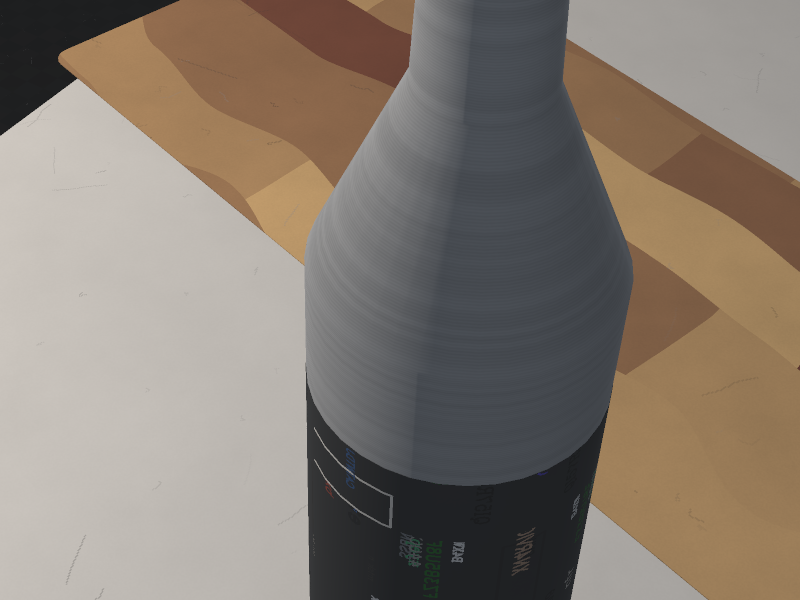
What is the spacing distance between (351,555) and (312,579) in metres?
0.043

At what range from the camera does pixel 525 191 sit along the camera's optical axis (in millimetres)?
303

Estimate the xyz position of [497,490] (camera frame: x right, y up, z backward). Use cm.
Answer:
(2.3, -4.4, -34.5)

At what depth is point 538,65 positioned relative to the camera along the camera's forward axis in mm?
291

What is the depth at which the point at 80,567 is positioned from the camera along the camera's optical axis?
502mm

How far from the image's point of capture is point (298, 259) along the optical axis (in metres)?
0.613

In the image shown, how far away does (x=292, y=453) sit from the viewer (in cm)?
54.0

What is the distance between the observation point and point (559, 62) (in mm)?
297

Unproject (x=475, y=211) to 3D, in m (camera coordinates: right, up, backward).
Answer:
(0.015, 0.018, -0.303)

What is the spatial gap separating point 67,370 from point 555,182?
308 mm

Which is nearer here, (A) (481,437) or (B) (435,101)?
(B) (435,101)

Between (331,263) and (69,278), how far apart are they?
0.298m

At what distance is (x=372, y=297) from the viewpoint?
318 mm

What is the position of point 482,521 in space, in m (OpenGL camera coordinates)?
(0.020, -0.052, -0.352)

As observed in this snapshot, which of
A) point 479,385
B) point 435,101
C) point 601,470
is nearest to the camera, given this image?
point 435,101

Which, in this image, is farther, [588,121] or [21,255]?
[588,121]

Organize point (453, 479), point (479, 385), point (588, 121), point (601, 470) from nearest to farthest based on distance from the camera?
point (479, 385) < point (453, 479) < point (601, 470) < point (588, 121)

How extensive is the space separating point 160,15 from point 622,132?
0.235 metres

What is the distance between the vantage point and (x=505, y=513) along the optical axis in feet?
1.155

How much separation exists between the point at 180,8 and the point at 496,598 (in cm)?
44.5

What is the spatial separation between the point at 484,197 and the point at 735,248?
0.347m

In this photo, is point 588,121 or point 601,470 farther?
point 588,121

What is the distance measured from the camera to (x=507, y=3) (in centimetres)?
27.8
